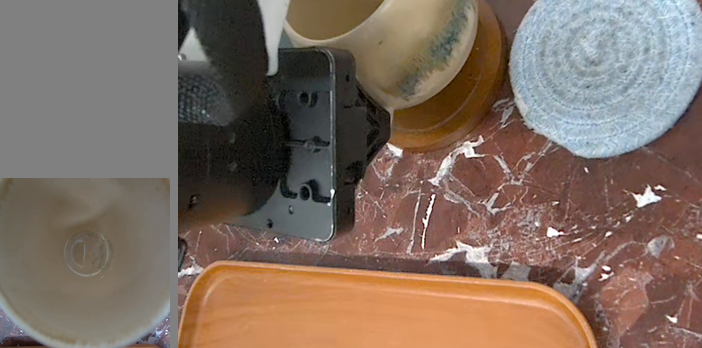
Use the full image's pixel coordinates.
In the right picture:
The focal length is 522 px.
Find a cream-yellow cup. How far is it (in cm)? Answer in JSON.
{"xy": [399, 19], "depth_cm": 24.5}
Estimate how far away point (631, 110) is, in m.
0.270
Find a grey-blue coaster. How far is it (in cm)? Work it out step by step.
Location: (607, 58)
Edges: (529, 8), (690, 104)
Apparent size = √((690 - 529)² + (104 - 8)²) = 187 px
Physical size ≈ 10.7 cm
Depth = focal length · physical size / apparent size = 522 · 10.7 / 187 = 29.9 cm
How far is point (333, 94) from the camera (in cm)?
18.3
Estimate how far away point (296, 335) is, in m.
0.347
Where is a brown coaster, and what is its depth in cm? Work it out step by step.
Location: (464, 108)
Edges: (413, 152), (502, 27)
Apparent size = √((502 - 413)² + (152 - 27)²) = 153 px
Physical size ≈ 9.1 cm
Depth = focal length · physical size / apparent size = 522 · 9.1 / 153 = 31.0 cm
